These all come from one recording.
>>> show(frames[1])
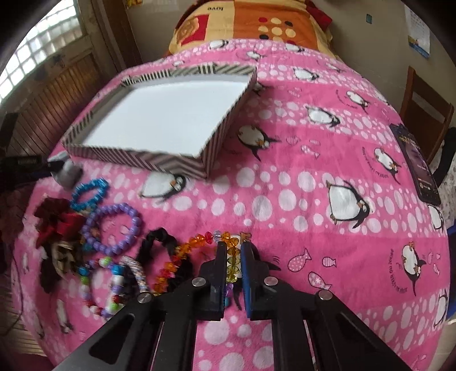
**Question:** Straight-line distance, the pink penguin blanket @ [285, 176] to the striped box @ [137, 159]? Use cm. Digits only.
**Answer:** 15.8

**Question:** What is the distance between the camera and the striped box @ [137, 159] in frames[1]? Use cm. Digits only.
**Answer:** 17.1

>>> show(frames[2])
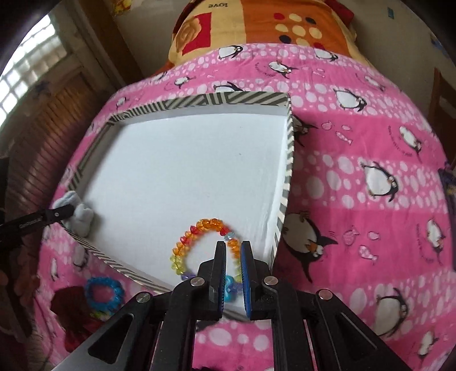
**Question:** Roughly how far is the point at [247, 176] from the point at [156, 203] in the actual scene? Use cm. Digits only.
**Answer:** 10.3

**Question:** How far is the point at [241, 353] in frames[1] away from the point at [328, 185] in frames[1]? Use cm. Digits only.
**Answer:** 16.9

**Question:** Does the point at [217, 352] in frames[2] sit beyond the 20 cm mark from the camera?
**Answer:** No

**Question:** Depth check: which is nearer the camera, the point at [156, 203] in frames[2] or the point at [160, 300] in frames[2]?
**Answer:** point at [160, 300] in frames[2]

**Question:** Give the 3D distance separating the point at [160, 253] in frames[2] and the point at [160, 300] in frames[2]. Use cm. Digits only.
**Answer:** 9.6

